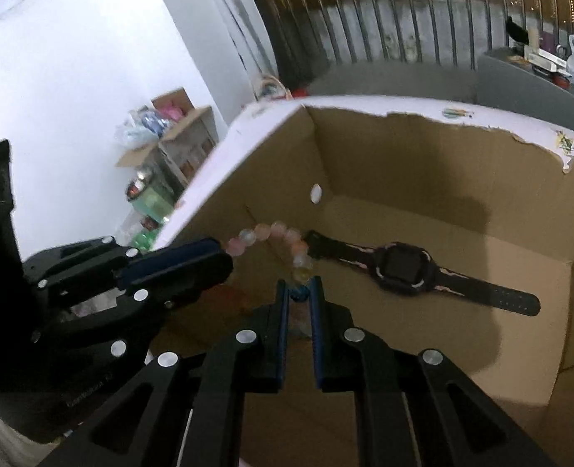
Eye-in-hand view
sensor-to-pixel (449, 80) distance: 124 centimetres
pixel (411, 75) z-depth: 140 centimetres
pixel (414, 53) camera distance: 146 centimetres
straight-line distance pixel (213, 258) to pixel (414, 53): 222 centimetres
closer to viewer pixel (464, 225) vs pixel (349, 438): Pixel (349, 438)
